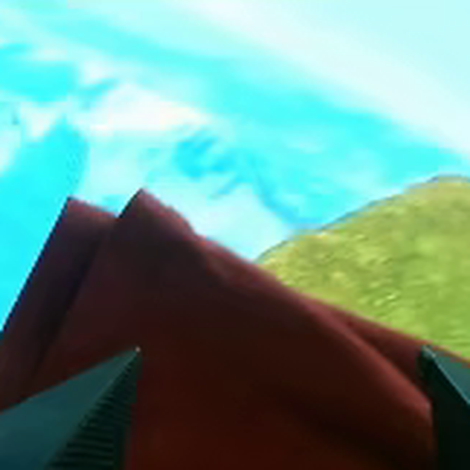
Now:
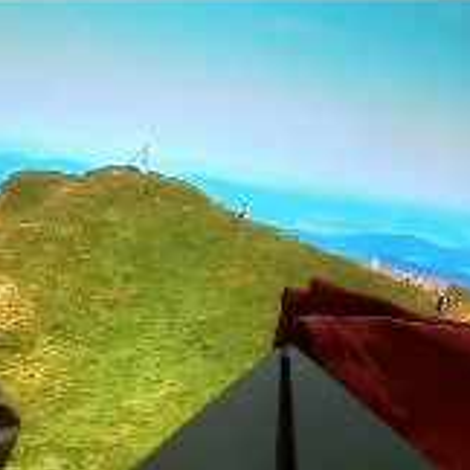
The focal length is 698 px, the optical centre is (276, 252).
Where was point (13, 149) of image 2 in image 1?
out of view
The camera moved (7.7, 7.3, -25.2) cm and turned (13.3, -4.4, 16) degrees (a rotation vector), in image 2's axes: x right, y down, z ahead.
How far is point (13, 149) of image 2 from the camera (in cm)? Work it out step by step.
In image 1: out of view, so can't triangulate
Estimated depth ~ 55.7 cm
